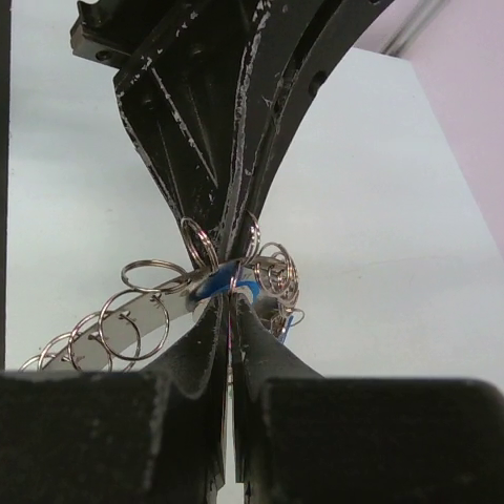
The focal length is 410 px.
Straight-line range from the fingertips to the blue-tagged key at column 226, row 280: 1.6 cm.
